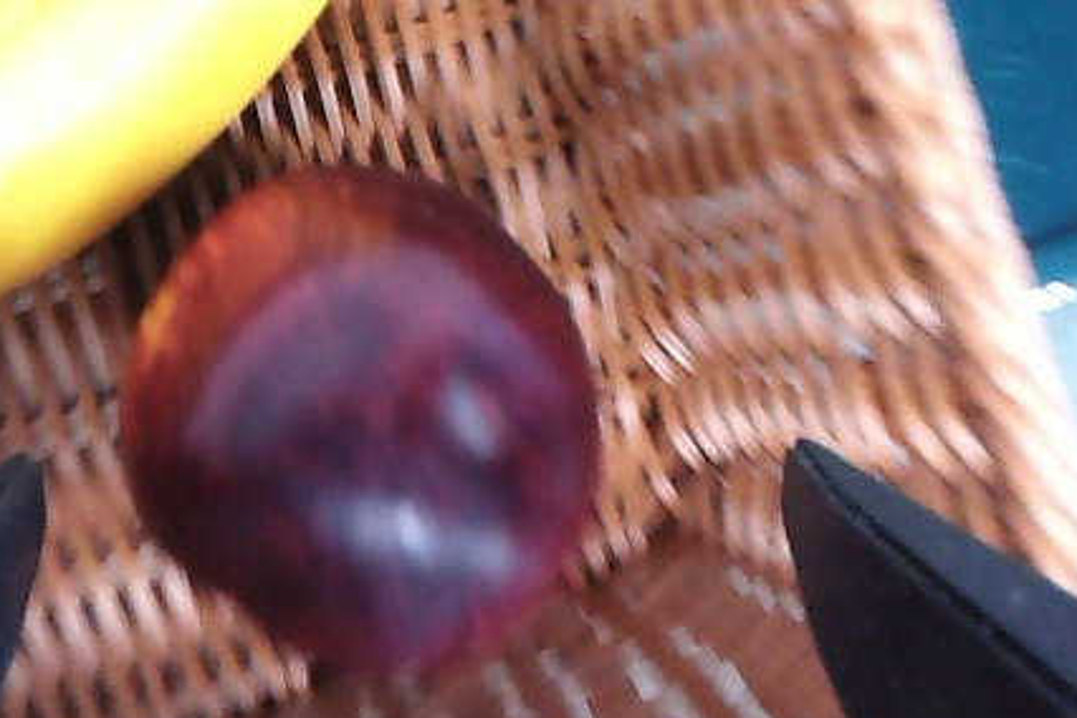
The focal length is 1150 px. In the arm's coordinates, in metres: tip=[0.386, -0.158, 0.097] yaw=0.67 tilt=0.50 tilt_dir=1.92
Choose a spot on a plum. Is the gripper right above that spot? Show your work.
Plum: pixel (362, 418)
Going straight down, the gripper lands at: (427, 479)
Offset right in the image ≈ -0.006 m
Offset up in the image ≈ 0.006 m
Image right, in the arm's axes = (cos(yaw), sin(yaw)) = (cos(0.67), sin(0.67)) = (0.784, 0.621)
Image up, in the arm's axes = (-sin(yaw), cos(yaw)) = (-0.621, 0.784)
Move = offset right × image right + offset up × image up = -0.006 × (0.784, 0.621) + 0.006 × (-0.621, 0.784) = (-0.008, 0.001) m
Target = tip + move = (0.386, -0.158) + (-0.008, 0.001) = (0.378, -0.157) m
Distance to move = √((-0.008)² + 0.001²) = 0.008 m
Lined up (within 0.02 m)? 0.008 < 0.02, so yes
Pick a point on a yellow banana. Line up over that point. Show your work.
Yellow banana: pixel (72, 26)
Going straight down, the gripper lands at: (427, 479)
Offset right in the image ≈ -0.039 m
Offset up in the image ≈ 0.052 m
Image right, in the arm's axes = (cos(yaw), sin(yaw)) = (cos(0.67), sin(0.67)) = (0.784, 0.621)
Image up, in the arm's axes = (-sin(yaw), cos(yaw)) = (-0.621, 0.784)
Move = offset right × image right + offset up × image up = -0.039 × (0.784, 0.621) + 0.052 × (-0.621, 0.784) = (-0.063, 0.017) m
Target = tip + move = (0.386, -0.158) + (-0.063, 0.017) = (0.323, -0.141) m
Distance to move = √((-0.063)² + 0.017²) = 0.065 m
Lined up before the move (within 0.02 m)? 0.065 ≥ 0.02, so no
